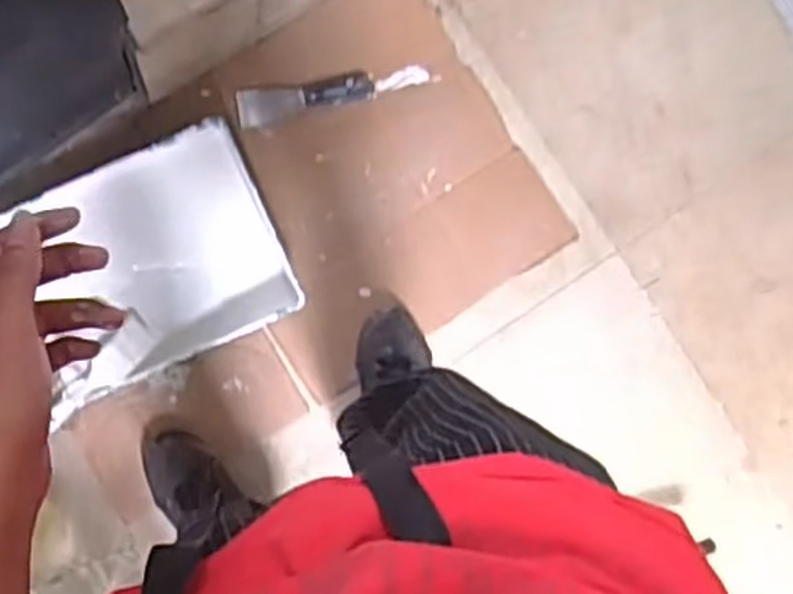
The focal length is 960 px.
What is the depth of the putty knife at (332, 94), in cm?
134.7
